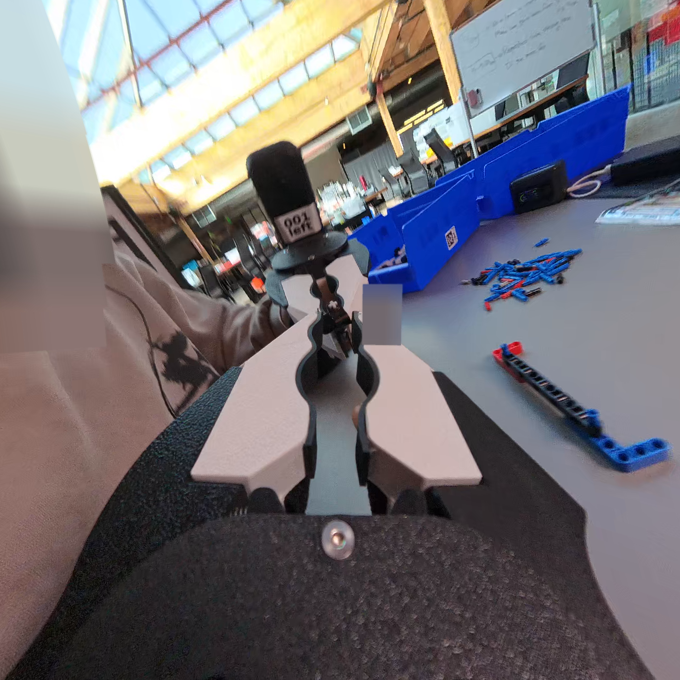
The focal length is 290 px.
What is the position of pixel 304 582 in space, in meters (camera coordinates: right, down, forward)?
(-0.006, 0.038, 0.045)

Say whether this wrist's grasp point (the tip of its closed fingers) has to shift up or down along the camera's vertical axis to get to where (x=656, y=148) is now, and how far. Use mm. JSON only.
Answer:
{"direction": "up", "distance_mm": 252}

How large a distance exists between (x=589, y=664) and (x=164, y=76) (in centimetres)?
700.8

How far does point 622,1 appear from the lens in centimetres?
337.3

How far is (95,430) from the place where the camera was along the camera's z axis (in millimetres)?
213

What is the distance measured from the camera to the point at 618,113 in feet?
1.669

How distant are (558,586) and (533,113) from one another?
371.4 cm

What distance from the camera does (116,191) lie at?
0.667m

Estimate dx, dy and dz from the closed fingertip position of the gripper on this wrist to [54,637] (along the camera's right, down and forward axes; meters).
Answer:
(-0.042, 0.058, -0.110)

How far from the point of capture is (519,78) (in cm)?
226.5

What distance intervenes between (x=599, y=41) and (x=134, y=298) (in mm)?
3499

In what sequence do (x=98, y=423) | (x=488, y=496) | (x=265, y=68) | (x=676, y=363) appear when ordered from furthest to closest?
(x=265, y=68) → (x=98, y=423) → (x=676, y=363) → (x=488, y=496)

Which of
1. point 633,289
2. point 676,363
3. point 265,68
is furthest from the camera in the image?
point 265,68

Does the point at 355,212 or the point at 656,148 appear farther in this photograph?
the point at 355,212

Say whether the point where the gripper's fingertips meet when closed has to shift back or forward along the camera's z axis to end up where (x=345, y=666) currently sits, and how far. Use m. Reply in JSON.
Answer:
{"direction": "back", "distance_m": 0.115}

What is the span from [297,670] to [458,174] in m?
0.855

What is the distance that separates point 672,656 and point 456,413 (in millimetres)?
117

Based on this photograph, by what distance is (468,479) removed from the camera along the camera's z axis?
0.063 metres

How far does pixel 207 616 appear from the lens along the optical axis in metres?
0.041

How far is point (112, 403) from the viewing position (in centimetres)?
23.5

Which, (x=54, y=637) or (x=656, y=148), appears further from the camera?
(x=656, y=148)

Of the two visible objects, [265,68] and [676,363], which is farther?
[265,68]

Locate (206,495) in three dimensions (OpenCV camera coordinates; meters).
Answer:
(-0.028, 0.033, 0.060)

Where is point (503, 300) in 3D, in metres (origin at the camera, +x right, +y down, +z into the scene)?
(0.182, -0.043, 0.317)

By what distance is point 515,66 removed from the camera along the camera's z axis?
223.4 centimetres

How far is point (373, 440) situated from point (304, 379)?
34mm

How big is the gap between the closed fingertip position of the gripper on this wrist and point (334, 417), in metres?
0.161
